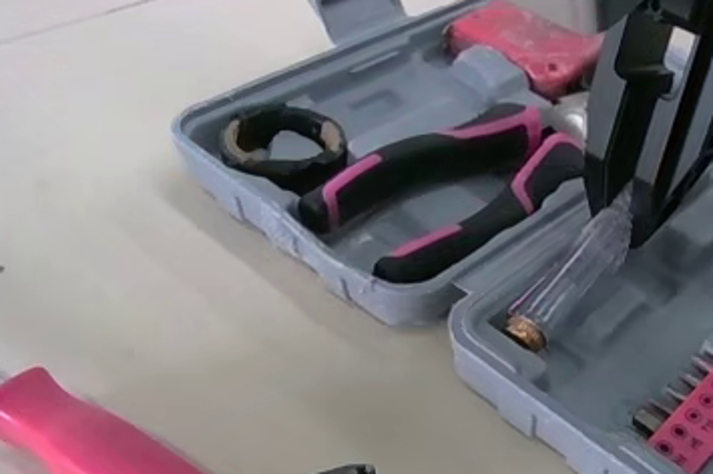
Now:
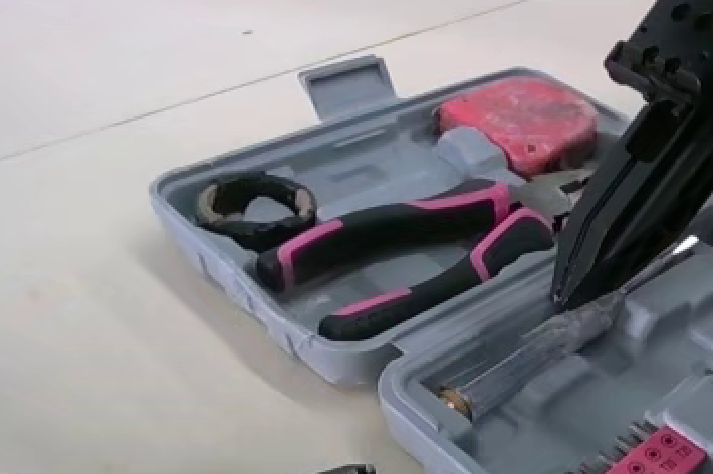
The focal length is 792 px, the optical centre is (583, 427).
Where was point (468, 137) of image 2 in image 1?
[486, 58]
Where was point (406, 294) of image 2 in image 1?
[457, 230]
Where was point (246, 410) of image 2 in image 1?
[308, 358]
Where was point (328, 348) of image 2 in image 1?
[390, 291]
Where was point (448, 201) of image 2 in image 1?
[481, 130]
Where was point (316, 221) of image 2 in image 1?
[350, 157]
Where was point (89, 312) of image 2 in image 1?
[126, 261]
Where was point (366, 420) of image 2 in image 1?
[430, 362]
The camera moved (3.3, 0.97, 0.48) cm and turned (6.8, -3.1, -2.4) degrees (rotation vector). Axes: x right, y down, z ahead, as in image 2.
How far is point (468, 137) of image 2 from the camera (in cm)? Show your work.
Match in image 1: (486, 58)
Lens distortion: small
Corrected for the turn = (486, 58) rotated by (-6.8, 3.1, 2.4) degrees = (546, 166)
Shift in x = 546 − 468 = 78 px
Pixels from centre = 546 − 583 = -37 px
Depth = (focal length × move right − pixels from centre × move ahead) / shift = (792 × 3.3 − (-37) × 0.48) / 78 = (2613.6 − (-17.76)) / 78 = 2631.36 / 78 = 33.7 cm
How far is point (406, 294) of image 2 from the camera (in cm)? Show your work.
Match in image 1: (457, 230)
Lens distortion: small
Corrected for the turn = (457, 230) rotated by (-6.8, 3.1, 2.4) degrees = (509, 324)
Shift in x = 509 − 406 = 103 px
Pixels from centre = 509 − 583 = -74 px
Depth = (focal length × move right − pixels from centre × move ahead) / shift = (792 × 3.3 − (-74) × 0.48) / 103 = (2613.6 − (-35.52)) / 103 = 2649.12 / 103 = 25.7 cm
